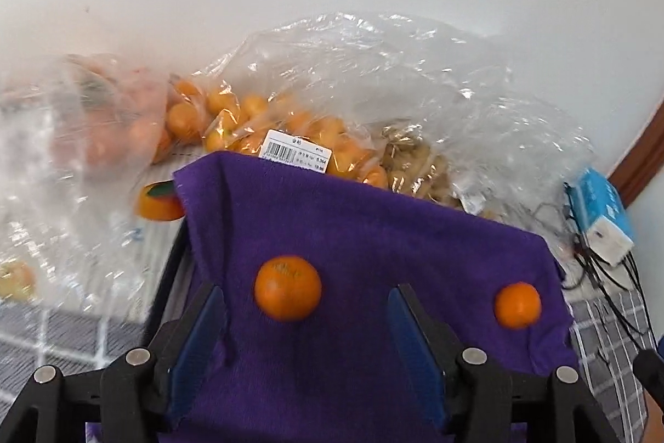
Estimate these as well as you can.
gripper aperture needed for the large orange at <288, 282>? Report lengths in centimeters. 4.1 centimeters
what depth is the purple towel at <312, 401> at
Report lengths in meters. 0.178 meters
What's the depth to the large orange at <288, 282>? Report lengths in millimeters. 196 millimeters
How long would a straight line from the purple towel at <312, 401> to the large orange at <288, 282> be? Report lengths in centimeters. 7.5 centimeters
